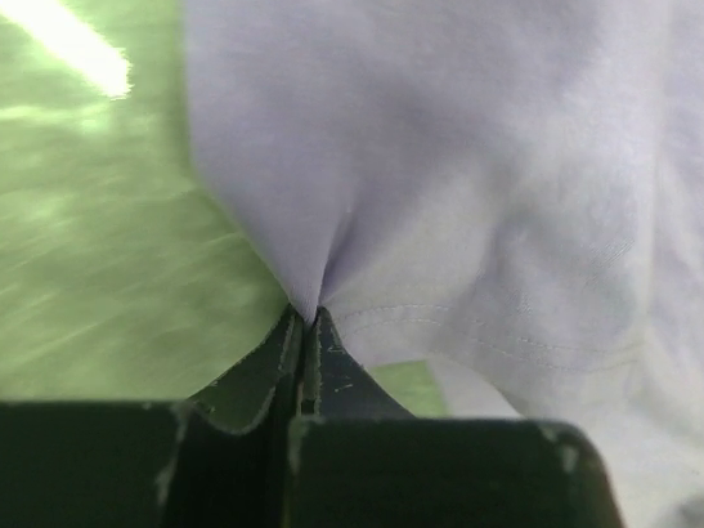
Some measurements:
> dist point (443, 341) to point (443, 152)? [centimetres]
About 7.2 centimetres
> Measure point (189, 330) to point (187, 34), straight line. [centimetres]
About 8.7 centimetres
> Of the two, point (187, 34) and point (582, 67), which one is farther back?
Point (582, 67)
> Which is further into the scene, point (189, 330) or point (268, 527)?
Point (189, 330)
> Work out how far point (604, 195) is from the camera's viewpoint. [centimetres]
About 16.6 centimetres
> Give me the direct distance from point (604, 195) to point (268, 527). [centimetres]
About 14.7 centimetres
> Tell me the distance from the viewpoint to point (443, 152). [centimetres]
About 14.8 centimetres
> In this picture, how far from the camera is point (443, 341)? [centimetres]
About 18.6 centimetres
